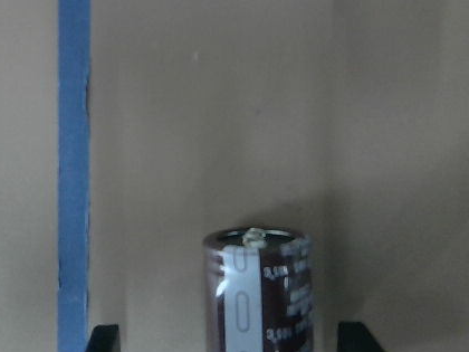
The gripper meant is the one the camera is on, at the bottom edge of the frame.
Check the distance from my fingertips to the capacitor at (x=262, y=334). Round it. 3 centimeters
